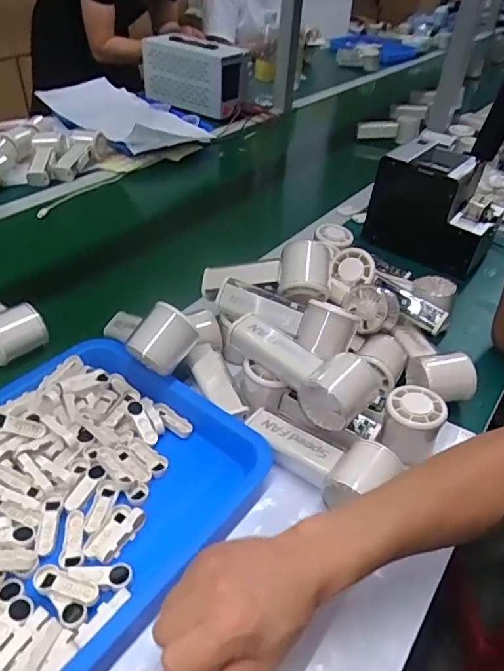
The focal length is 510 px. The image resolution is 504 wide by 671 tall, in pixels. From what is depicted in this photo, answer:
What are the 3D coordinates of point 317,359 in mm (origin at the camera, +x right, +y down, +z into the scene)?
(65, 24, 501)

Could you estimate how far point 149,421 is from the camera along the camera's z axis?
0.511 meters

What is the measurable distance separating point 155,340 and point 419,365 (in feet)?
0.959

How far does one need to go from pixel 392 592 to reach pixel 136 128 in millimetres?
940

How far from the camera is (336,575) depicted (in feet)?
1.109

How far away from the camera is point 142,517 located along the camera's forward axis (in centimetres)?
43.0

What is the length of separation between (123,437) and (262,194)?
3.441ft

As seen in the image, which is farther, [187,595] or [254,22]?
[254,22]

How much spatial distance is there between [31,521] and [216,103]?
118.8 centimetres

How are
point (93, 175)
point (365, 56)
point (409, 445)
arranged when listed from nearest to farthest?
point (409, 445), point (93, 175), point (365, 56)

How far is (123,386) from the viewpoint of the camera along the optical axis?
0.559 m

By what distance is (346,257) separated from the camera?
25.06 inches

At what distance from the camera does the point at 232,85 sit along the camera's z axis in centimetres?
140.4

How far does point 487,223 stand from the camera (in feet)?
2.554

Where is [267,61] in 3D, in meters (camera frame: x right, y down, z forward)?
(0.044, -0.780, 1.446)

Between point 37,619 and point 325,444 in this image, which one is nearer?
point 37,619

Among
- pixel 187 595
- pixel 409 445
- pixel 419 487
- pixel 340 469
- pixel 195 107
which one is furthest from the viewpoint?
pixel 195 107

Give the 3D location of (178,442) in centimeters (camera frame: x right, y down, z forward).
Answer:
(-7.3, 10.8, 51.1)

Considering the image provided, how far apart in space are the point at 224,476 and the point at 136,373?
0.507 feet

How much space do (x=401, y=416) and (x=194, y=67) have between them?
3.711 feet

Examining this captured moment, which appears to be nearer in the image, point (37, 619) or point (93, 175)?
point (37, 619)

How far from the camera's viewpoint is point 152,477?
475 millimetres

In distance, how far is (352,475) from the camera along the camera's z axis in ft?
1.452
